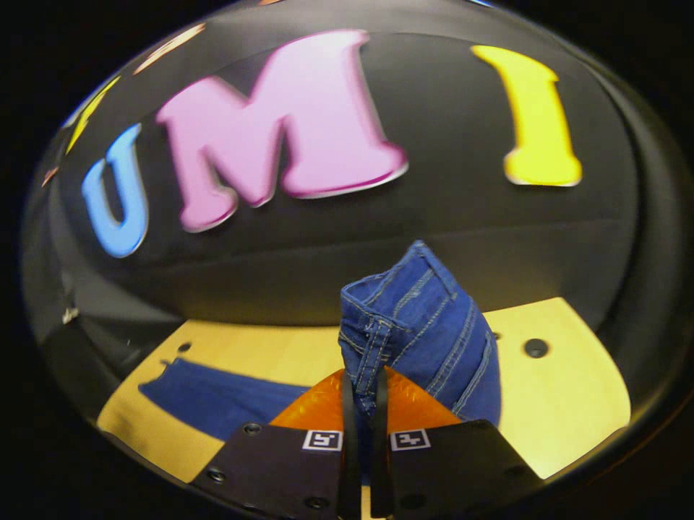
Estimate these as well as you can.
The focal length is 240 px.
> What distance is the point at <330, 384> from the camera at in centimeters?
From the viewpoint of this photo, the point at <330, 384> is 11 cm away.
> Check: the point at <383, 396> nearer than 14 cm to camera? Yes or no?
Yes
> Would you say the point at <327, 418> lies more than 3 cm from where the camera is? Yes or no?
Yes
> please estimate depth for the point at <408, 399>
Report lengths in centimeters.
Seen from the camera, the point at <408, 399> lies at a depth of 9 cm.
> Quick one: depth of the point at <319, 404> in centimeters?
The distance from the camera to the point at <319, 404> is 9 cm.
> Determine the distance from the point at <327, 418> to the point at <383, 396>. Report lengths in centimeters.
The point at <383, 396> lies at a distance from the point at <327, 418> of about 3 cm.
